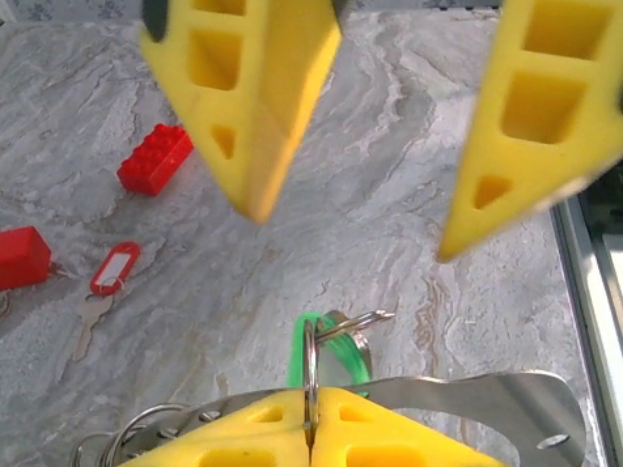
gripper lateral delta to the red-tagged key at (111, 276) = left: 5.2 in
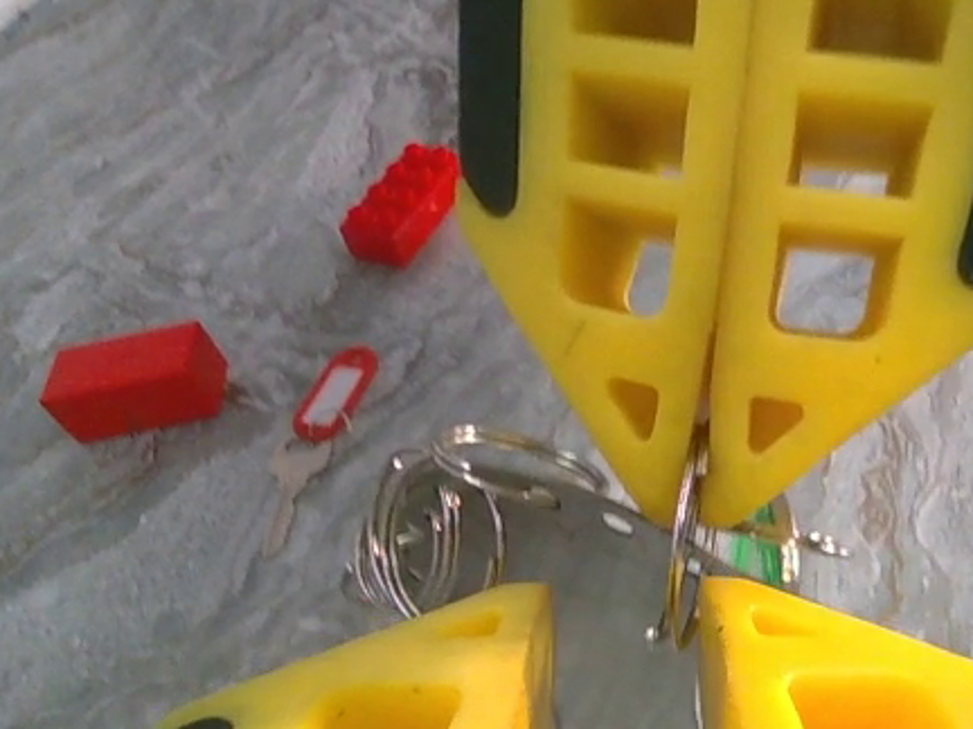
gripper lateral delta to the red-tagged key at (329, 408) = left: 4.5 in
